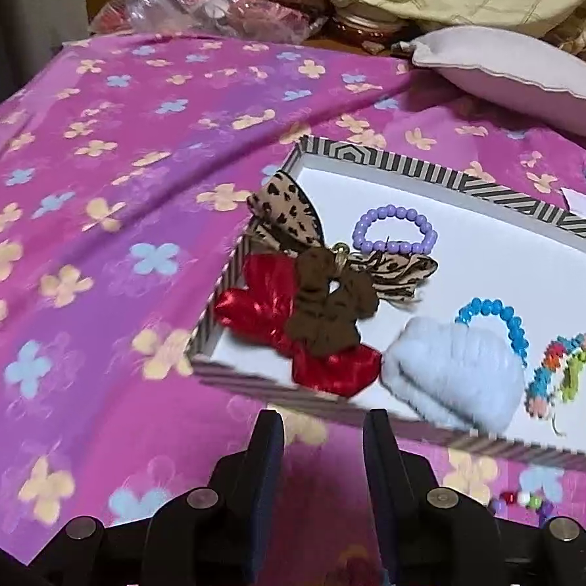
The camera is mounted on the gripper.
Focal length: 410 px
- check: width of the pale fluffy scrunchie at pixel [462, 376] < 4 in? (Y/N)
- Y
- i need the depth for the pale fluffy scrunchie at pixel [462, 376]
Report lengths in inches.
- I'd estimate 8.2 in.
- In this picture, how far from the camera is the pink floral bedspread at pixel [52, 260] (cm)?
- Close to 26.1 cm.
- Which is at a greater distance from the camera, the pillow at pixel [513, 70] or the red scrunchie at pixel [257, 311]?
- The farther one is the pillow.
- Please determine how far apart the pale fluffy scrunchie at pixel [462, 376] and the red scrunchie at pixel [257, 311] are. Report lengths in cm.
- Close to 12.0 cm.
